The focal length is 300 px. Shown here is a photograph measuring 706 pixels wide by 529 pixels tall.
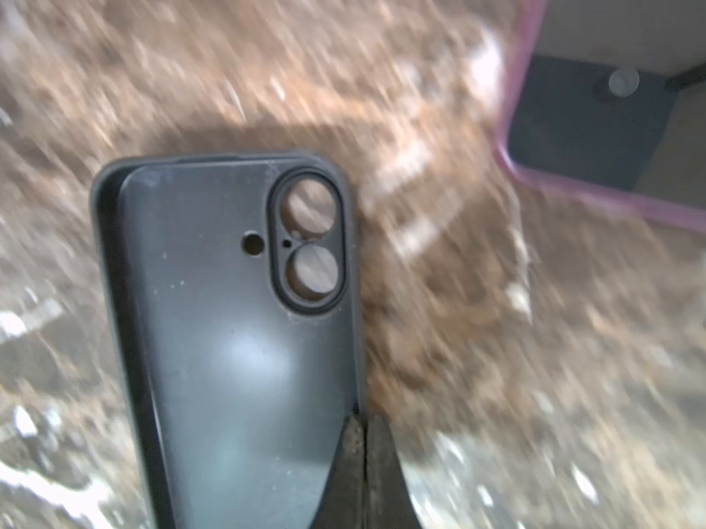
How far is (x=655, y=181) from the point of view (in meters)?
0.067

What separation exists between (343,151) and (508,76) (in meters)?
0.047

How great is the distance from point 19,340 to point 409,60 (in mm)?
167

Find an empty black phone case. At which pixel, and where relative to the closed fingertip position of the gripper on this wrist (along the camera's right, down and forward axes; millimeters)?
(227, 329), offset (-45, -29, 6)

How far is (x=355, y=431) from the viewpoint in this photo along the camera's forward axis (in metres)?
0.084

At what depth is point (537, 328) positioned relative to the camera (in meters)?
0.084

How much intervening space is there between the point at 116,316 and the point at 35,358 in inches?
1.83

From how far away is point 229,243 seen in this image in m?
0.095

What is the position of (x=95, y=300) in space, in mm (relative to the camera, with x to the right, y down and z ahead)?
(-91, 12, 110)

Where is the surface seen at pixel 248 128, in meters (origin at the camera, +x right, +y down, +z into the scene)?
(-0.031, -0.038, 0.089)

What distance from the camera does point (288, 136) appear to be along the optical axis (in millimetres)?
88

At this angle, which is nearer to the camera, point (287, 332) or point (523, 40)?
point (523, 40)

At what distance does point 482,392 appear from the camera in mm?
90

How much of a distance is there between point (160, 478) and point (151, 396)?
0.104ft

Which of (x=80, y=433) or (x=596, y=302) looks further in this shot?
(x=80, y=433)

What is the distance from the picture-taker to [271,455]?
0.106m

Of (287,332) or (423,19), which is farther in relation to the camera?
(287,332)

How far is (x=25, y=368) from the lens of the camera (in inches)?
4.77
